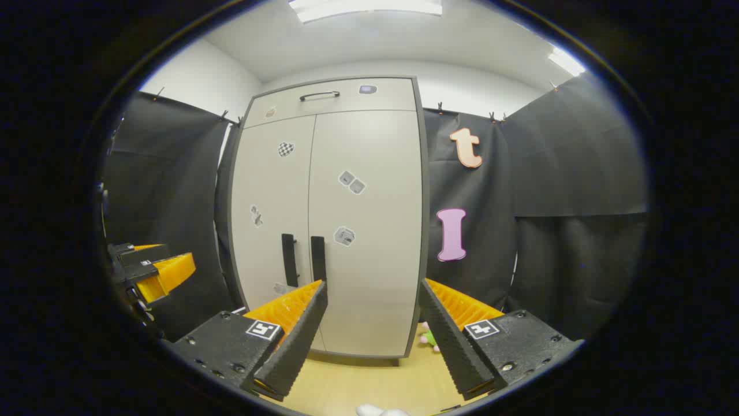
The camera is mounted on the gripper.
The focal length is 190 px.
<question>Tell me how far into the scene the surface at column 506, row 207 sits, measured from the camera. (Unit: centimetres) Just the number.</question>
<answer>90.1</answer>
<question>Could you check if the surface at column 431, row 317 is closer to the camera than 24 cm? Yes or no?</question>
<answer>Yes</answer>
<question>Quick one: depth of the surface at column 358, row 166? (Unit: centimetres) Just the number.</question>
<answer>39.8</answer>
